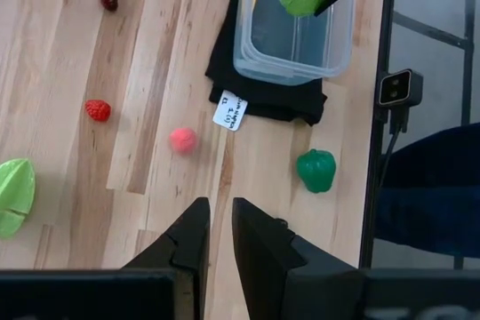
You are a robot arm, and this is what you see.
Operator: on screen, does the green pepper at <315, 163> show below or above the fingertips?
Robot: In the photo, the green pepper at <315, 163> is above the fingertips.
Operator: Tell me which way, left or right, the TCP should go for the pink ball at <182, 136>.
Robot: The answer is left.
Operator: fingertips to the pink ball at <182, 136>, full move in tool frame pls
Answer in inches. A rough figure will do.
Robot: The fingertips will meet the pink ball at <182, 136> after a gripper-frame move of 1 in left, 1 in down and 9 in forward.
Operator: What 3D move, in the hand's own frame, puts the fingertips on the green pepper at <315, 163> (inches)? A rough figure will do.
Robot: It's 5 in right, 3 in down and 9 in forward in the gripper's frame.
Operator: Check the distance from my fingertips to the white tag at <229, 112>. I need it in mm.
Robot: approx 274 mm
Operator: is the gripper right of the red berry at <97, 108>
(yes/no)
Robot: Yes.
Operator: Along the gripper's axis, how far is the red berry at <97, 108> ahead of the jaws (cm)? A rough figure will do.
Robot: Approximately 21 cm.
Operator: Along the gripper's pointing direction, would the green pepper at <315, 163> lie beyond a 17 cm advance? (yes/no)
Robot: Yes.
